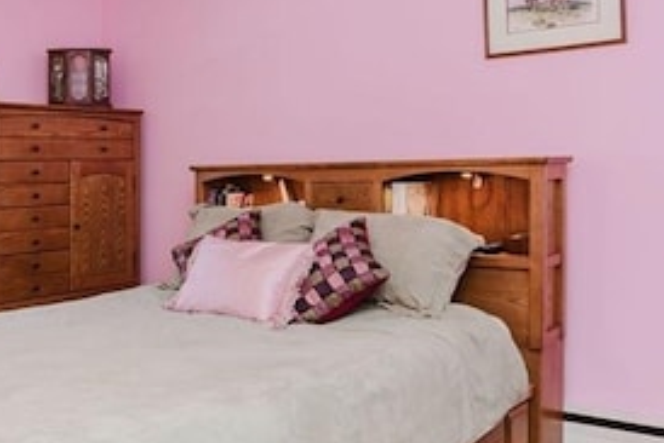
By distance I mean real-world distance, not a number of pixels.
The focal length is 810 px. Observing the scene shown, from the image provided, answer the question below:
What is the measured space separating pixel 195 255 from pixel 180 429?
5.11ft

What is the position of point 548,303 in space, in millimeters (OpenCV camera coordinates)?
(812, 306, 3244)

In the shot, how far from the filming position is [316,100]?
13.3 ft

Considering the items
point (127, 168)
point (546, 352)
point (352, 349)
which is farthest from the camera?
point (127, 168)

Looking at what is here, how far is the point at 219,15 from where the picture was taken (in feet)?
14.4

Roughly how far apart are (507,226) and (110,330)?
170cm

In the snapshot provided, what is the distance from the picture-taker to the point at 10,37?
14.4 ft

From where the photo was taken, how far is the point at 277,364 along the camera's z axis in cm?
223

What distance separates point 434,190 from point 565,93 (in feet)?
2.20

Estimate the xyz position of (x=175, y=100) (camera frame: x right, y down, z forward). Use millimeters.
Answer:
(-917, -710, 4625)

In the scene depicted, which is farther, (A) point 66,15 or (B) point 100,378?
(A) point 66,15

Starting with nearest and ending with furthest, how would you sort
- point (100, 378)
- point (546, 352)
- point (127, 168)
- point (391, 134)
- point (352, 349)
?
point (100, 378), point (352, 349), point (546, 352), point (391, 134), point (127, 168)

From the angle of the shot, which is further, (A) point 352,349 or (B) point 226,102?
(B) point 226,102

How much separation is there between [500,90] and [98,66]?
231cm

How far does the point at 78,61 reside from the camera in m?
4.46

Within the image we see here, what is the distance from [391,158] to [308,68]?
0.67 m

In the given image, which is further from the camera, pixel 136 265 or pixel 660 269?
pixel 136 265

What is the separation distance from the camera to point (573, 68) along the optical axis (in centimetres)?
339

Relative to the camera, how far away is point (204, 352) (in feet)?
7.79

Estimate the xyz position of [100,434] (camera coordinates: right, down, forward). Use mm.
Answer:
(-466, 425, 1612)

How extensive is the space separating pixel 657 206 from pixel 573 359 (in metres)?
0.71

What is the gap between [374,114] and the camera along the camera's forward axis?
12.7 feet

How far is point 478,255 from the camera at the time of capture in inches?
129
